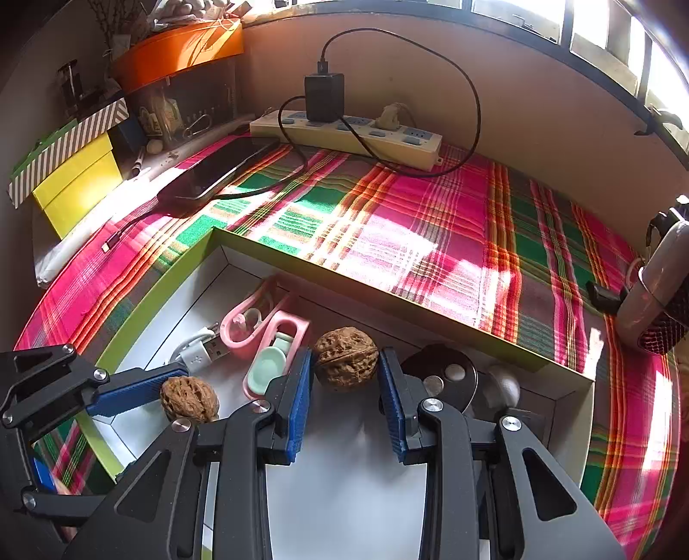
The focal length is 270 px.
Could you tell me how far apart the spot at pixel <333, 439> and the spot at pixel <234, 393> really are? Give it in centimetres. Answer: Roughly 5.6 cm.
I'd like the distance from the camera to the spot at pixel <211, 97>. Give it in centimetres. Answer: Roughly 33.7 cm.
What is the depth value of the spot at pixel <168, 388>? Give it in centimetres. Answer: Roughly 9.4 cm.
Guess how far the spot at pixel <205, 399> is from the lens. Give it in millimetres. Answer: Roughly 98 mm.
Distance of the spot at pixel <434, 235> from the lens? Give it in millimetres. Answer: Roughly 197 mm.
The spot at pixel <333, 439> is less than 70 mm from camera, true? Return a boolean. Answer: False
